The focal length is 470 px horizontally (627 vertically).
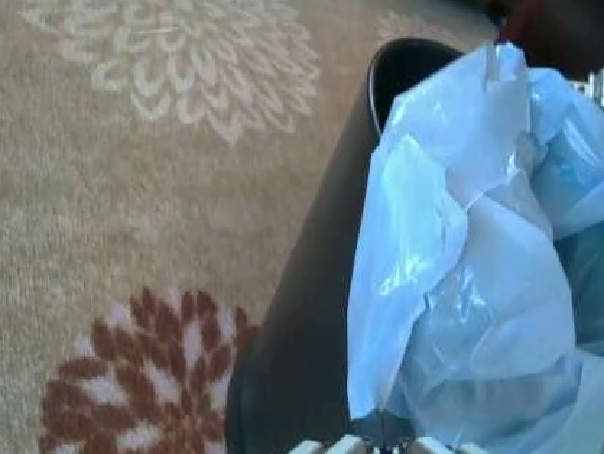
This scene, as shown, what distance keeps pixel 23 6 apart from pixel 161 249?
0.974 feet

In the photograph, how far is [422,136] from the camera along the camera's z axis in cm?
23.5

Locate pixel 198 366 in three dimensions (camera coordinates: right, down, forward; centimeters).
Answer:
(-9.3, 9.6, 43.6)

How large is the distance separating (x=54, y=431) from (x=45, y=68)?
12.75 inches

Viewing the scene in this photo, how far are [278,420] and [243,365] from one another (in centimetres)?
9.2

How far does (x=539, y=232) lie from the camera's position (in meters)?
0.212

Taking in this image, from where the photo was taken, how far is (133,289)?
45.6 centimetres

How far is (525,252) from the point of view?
20.4 cm

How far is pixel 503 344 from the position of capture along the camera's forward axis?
19.5 cm

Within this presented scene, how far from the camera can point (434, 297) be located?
200 millimetres

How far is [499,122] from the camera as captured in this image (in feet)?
0.805

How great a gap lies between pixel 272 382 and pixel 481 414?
193 mm

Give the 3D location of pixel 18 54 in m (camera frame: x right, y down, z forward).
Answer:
(-0.303, -0.138, 0.557)

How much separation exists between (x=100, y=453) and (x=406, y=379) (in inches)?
10.86

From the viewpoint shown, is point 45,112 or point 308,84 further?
point 308,84

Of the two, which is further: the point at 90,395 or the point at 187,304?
the point at 187,304

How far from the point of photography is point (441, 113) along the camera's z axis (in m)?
0.244

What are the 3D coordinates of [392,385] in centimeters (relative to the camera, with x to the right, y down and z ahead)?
(4.0, 5.3, 20.3)

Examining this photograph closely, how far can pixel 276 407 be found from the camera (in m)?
0.350

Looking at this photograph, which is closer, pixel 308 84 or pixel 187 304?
pixel 187 304

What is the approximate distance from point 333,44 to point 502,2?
25.10 inches

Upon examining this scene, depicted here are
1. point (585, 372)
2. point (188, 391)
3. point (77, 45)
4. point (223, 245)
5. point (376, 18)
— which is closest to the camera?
point (585, 372)

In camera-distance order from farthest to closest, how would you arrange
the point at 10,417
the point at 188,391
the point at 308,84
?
the point at 308,84 > the point at 188,391 > the point at 10,417
